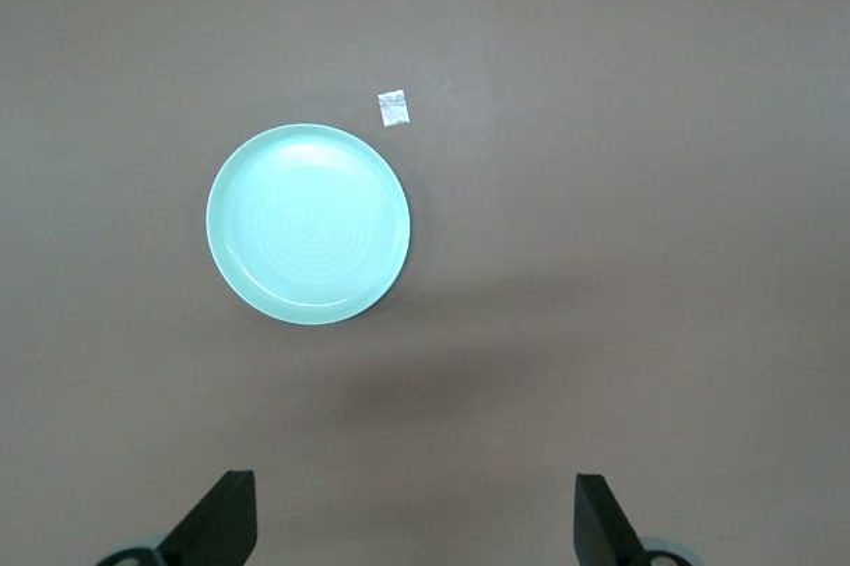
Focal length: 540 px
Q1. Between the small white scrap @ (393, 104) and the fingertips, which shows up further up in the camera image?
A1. the small white scrap @ (393, 104)

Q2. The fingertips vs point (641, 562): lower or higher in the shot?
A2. higher

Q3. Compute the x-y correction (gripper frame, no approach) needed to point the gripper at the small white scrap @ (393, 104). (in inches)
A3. left: 1.7 inches; up: 7.7 inches

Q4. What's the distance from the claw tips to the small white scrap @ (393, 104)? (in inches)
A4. 16.0 inches

